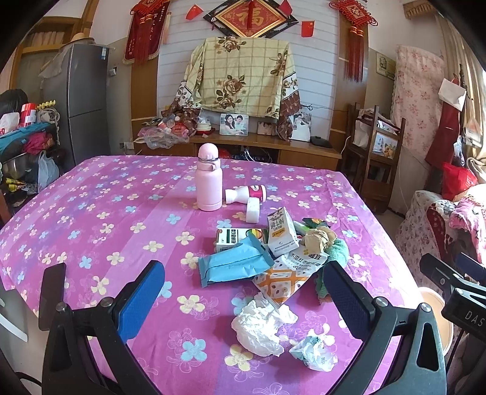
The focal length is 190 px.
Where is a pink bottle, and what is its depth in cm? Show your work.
Location: (208, 173)
Edges: (195, 177), (222, 176)
Apparent size = sqrt((222 - 195)**2 + (177 - 176)**2) = 27 px
Real size ~ 6.5 cm
Distance from the camera = focal length * real size / apparent size = 190 * 6.5 / 27 = 45.7 cm
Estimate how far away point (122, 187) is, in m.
0.570
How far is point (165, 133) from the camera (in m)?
1.345
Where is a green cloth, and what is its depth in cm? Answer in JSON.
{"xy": [338, 252], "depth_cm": 29.7}
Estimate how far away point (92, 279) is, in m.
0.254
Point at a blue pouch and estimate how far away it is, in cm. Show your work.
Location: (247, 259)
Edges: (201, 281), (264, 248)
Apparent size = sqrt((264 - 201)**2 + (281 - 248)**2) = 71 px
Real size ~ 12.1 cm
Distance from the camera = focal length * real size / apparent size = 190 * 12.1 / 71 = 32.4 cm
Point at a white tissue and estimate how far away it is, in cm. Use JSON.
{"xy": [257, 325], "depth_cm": 20.8}
